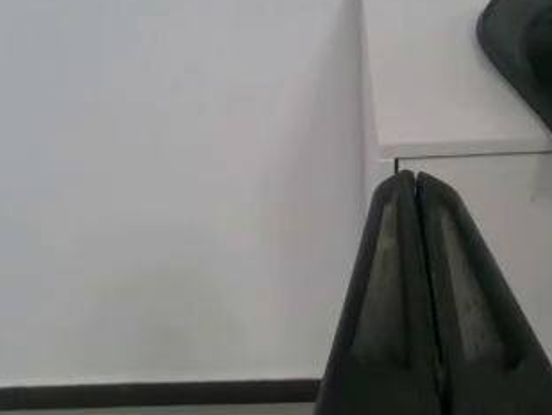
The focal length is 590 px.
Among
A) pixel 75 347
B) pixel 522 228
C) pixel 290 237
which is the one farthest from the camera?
pixel 75 347

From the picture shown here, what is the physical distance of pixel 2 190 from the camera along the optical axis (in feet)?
1.873

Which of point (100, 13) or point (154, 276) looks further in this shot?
point (154, 276)

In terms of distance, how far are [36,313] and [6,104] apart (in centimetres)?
28.3

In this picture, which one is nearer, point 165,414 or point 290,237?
point 290,237

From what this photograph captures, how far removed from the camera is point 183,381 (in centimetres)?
76.7

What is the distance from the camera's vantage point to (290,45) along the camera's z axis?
439mm

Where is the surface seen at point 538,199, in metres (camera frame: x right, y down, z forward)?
(0.122, -0.004, 0.255)

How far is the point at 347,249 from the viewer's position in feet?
1.906

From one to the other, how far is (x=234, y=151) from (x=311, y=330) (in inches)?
10.31

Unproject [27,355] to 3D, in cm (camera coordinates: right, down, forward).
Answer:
(-29.6, 18.0, 75.9)

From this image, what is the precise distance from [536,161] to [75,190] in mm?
433

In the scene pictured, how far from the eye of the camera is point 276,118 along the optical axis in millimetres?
484

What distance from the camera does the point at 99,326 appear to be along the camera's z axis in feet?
2.314

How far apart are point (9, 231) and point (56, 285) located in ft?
0.268

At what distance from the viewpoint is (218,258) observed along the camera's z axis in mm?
607

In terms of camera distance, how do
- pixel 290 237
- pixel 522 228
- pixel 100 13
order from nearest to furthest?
pixel 522 228 → pixel 100 13 → pixel 290 237

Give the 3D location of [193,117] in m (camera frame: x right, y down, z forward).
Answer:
(-0.064, -0.073, 0.492)

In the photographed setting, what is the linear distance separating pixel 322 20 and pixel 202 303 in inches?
13.91

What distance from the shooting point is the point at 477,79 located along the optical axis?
27.1cm

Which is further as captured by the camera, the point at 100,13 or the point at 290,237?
the point at 290,237

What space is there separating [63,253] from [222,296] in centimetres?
16.3

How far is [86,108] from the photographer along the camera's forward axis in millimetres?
498
